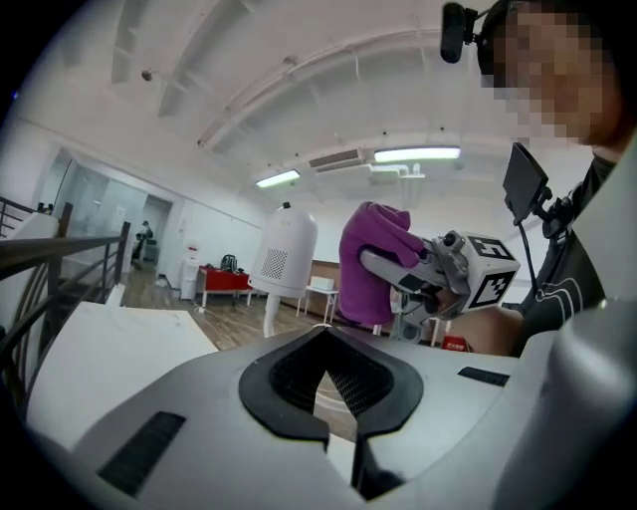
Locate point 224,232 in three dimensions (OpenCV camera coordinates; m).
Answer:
(-2.553, -0.526, 3.472)

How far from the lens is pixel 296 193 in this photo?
13.717 feet

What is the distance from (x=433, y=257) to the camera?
0.17 m

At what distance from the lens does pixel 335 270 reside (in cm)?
372.1

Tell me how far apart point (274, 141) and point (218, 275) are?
2.99 meters

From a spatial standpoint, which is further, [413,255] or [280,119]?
[280,119]

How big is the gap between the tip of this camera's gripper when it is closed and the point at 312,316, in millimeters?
3887

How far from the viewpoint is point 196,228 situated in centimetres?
284.5

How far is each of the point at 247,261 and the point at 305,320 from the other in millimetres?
2372

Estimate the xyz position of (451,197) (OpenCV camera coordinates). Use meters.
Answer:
(2.865, -1.238, 2.666)

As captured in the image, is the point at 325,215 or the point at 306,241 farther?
the point at 325,215

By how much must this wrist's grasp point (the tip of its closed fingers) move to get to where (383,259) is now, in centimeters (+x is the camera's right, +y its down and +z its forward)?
(5.6, -4.6, 4.2)

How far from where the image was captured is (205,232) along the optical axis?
3.04m

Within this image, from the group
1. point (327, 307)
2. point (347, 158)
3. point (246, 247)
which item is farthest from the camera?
point (246, 247)

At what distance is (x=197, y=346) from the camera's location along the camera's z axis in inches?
17.29

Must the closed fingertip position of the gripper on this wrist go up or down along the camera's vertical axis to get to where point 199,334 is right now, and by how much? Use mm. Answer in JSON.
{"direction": "down", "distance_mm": 316}

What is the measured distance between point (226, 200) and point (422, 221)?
15.697 ft

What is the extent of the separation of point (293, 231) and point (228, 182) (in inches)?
176.88

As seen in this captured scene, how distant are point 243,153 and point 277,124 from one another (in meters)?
1.35

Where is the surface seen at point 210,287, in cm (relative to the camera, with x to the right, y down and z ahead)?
(-228.3, 69.9, 259.9)

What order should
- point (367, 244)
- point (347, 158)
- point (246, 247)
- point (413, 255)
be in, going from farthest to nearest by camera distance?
point (246, 247) > point (347, 158) > point (367, 244) > point (413, 255)

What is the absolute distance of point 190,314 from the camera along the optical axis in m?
2.06

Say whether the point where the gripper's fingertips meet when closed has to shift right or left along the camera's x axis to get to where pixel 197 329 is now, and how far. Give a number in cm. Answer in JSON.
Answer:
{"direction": "left", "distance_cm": 60.9}

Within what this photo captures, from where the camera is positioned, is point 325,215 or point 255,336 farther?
point 325,215

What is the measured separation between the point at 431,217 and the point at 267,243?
3.69m

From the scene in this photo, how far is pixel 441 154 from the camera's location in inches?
60.88

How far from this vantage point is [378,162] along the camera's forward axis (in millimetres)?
2190
